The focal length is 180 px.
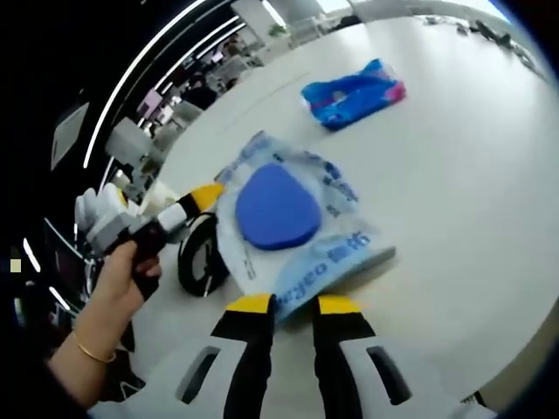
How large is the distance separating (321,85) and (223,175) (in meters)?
0.175

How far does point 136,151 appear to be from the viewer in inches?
145.57

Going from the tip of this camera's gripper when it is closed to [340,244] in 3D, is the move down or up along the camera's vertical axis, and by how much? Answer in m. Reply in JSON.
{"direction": "up", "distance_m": 0.035}

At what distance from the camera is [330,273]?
10.2cm

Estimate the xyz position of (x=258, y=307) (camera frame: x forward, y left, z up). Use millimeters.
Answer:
(90, 17, -51)

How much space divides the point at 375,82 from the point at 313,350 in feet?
0.981

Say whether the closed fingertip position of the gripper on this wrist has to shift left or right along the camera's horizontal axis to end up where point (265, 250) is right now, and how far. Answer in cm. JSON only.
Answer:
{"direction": "left", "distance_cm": 3.0}

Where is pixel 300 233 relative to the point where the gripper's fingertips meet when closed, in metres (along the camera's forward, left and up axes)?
(0.010, 0.003, 0.040)

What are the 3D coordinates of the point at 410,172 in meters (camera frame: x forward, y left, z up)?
(0.129, -0.101, 0.034)

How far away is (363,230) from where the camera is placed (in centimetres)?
11.6

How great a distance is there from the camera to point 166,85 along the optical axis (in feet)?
10.945

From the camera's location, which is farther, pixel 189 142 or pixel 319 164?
pixel 189 142

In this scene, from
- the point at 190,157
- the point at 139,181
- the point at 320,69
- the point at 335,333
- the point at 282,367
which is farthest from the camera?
the point at 139,181

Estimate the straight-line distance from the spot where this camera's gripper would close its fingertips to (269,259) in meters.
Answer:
0.036

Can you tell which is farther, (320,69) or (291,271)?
(320,69)

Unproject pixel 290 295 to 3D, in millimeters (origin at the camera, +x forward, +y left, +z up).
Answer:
(111, -1, -53)

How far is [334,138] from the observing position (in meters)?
0.193

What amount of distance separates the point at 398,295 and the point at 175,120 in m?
3.148

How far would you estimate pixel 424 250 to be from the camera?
99 millimetres

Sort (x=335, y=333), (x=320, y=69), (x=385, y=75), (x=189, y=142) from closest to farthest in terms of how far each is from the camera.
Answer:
(x=335, y=333)
(x=385, y=75)
(x=320, y=69)
(x=189, y=142)

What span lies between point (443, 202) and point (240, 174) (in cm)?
21.4

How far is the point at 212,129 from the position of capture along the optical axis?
494mm

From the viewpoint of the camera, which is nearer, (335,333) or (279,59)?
(335,333)

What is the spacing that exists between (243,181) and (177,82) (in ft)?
11.016

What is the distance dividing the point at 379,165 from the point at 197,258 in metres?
0.237

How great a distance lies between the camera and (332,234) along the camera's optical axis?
0.424ft

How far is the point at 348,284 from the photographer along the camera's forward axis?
118 millimetres
